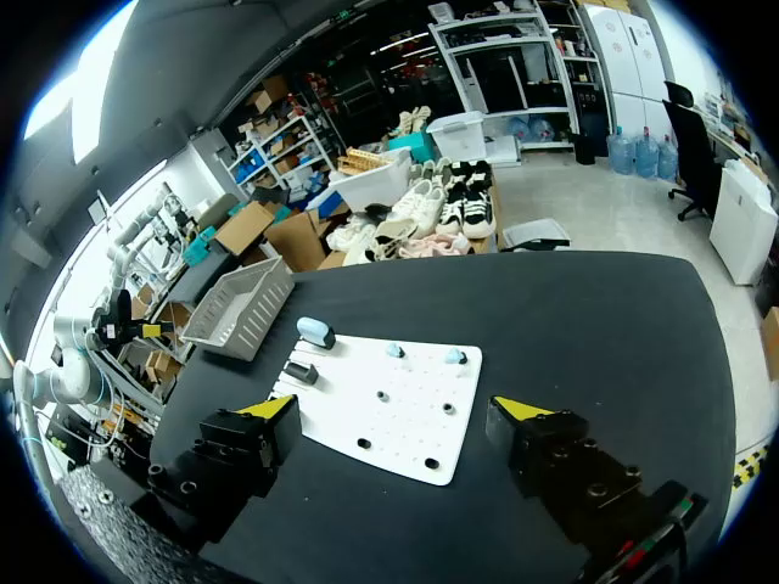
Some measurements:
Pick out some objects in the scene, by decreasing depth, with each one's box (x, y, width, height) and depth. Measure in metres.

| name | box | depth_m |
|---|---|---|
| cardboard box | [275, 155, 24, 19] | 3.283 |
| cardboard box | [270, 134, 27, 22] | 2.945 |
| cardboard box | [265, 213, 60, 58] | 1.612 |
| cardboard box | [214, 201, 60, 54] | 1.265 |
| white plastic bin | [329, 147, 82, 65] | 1.137 |
| cardboard box | [318, 251, 28, 19] | 1.086 |
| white plastic bin | [427, 111, 60, 50] | 1.084 |
| white sneaker | [387, 180, 46, 40] | 0.956 |
| white sneaker | [411, 187, 34, 51] | 0.921 |
| black sneaker | [436, 182, 31, 53] | 0.844 |
| white sneaker | [357, 218, 59, 46] | 0.825 |
| black sneaker | [463, 189, 34, 51] | 0.779 |
| gray plastic basket | [181, 258, 114, 103] | 0.622 |
| white pegboard | [271, 335, 211, 150] | 0.270 |

